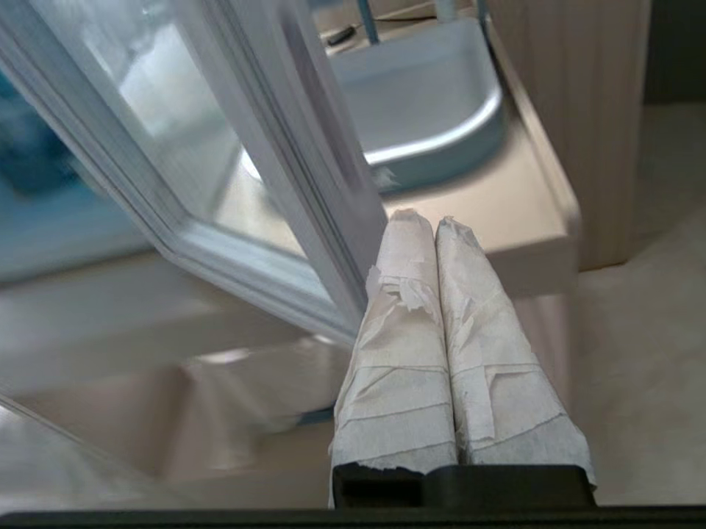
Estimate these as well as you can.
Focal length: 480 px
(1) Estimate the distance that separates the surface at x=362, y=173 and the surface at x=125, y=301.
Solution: distance from the surface at x=362, y=173 to the surface at x=125, y=301 is roughly 45.0 cm
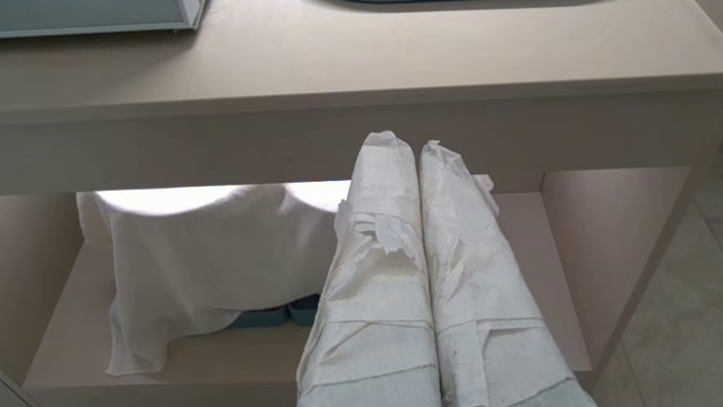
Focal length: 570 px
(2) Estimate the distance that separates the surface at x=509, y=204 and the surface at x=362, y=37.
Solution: distance from the surface at x=509, y=204 to the surface at x=362, y=37 is roughly 60.8 cm
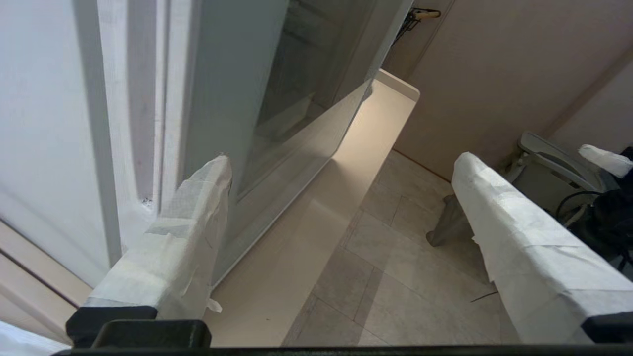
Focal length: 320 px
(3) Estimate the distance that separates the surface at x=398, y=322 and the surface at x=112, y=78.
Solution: distance from the surface at x=398, y=322 to the surface at x=112, y=78 is roughly 152.5 cm
